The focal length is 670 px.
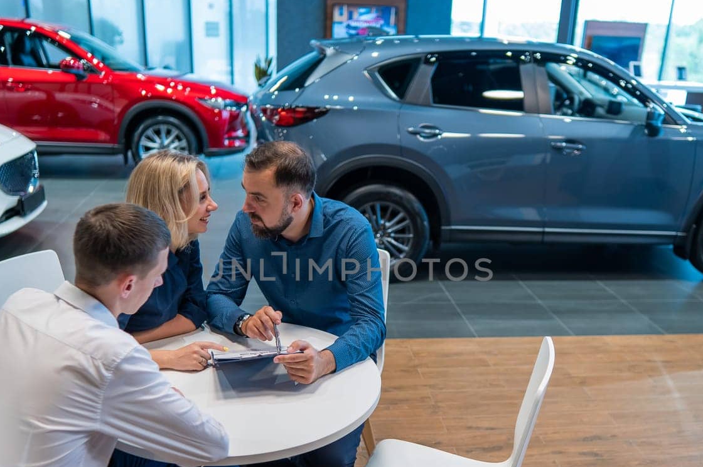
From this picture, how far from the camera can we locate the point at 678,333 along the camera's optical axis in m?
4.01

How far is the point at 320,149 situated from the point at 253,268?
6.62 ft

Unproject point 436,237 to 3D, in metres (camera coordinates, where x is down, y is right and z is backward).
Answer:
(0.03, 0.59, -4.63)

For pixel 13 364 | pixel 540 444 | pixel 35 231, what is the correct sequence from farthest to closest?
pixel 35 231, pixel 540 444, pixel 13 364

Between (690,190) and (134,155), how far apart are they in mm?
5144

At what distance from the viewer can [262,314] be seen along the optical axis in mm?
2073

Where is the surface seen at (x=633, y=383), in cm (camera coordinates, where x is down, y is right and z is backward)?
(77, 146, -341)

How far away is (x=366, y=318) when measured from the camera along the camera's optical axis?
86.2 inches

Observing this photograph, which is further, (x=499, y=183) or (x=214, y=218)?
(x=214, y=218)

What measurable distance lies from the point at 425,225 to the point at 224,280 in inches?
91.7

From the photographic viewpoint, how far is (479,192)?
14.5 feet

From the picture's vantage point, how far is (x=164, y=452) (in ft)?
4.73

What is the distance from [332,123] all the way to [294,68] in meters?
0.69

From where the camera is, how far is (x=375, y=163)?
435 cm

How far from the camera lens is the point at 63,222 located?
5.51 meters

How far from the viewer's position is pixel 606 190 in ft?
14.7

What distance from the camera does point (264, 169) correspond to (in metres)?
2.17

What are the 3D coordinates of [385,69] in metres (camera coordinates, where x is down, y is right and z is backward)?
(-1.07, 0.22, -4.39)

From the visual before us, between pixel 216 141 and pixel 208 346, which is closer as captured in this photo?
pixel 208 346

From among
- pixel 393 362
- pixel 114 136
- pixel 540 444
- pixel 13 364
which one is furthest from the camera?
pixel 114 136

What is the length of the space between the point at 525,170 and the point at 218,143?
11.9ft

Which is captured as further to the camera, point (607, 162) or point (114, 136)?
point (114, 136)

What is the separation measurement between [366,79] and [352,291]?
241 cm
